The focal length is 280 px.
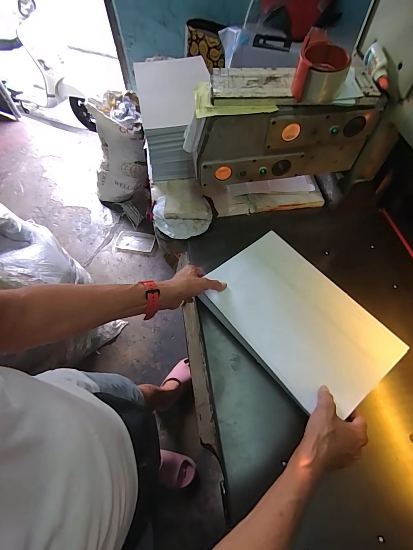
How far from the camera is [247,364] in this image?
21.91 inches

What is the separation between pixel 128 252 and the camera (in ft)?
6.01

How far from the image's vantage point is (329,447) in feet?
1.24

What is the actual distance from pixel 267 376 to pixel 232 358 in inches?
2.95

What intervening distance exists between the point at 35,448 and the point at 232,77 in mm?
666

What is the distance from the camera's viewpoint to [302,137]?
57.7cm

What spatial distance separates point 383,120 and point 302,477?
2.172ft

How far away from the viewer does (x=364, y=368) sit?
0.48 metres

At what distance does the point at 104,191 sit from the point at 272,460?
6.534 feet

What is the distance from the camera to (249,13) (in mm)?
1032

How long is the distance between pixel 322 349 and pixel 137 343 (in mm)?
1171

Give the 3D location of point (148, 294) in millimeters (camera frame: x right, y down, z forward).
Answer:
(-100, 33, 473)

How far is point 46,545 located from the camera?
8.78 inches

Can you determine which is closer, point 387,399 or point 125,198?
point 387,399

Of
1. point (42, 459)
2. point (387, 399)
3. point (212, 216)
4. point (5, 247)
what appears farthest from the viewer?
point (5, 247)

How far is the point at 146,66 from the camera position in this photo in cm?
84.6

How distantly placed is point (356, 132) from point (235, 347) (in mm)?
522

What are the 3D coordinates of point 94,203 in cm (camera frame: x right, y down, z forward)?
(-85.6, -54.9, 210.8)

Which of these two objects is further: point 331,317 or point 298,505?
point 331,317

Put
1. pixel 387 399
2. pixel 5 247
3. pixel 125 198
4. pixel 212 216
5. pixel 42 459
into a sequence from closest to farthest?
pixel 42 459
pixel 387 399
pixel 212 216
pixel 5 247
pixel 125 198

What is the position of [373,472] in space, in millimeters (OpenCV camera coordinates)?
(282, 333, 464)

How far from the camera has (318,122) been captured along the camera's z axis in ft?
1.80

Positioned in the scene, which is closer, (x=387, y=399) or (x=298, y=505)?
(x=298, y=505)
